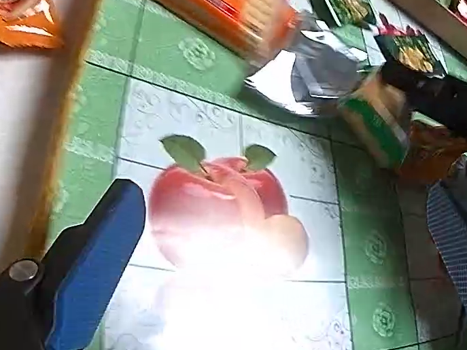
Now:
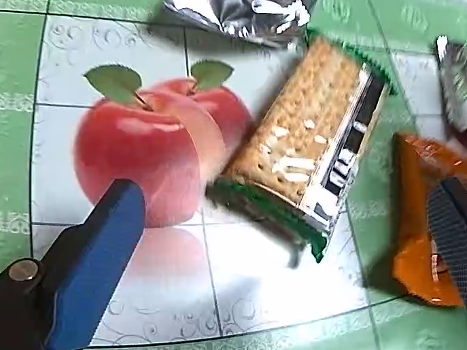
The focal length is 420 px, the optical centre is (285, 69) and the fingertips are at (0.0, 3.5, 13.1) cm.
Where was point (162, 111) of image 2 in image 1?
[220, 182]
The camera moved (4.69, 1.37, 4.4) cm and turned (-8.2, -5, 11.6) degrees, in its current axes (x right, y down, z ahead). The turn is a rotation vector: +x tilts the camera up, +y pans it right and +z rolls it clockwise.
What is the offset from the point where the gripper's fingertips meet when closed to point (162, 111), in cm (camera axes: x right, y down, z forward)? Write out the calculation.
In image 1: (220, 182)
Lens distortion: small
With the camera's turn undone = (220, 182) rotated by (8.2, 5, -11.6) degrees = (275, 126)
Parallax in x = 275 - 162 = 113 px
Pixels from centre = 275 - 285 = -10 px
Depth = (focal length · move right - pixels from centre · move ahead) / parallax = (420 · 4.69 - (-10) · 4.4) / 113 = (1969.8 - (-44)) / 113 = 2013.8 / 113 = 17.8 cm
Right of the camera ≈ -5.4 cm
Down from the camera ≈ 1.8 cm
Offset = (right, down, depth) - fingertips = (-5.4, 1.8, 17.8) - (0.0, 3.5, 13.1) = (-5.4, -1.7, 4.7) cm
Between the fingers? no
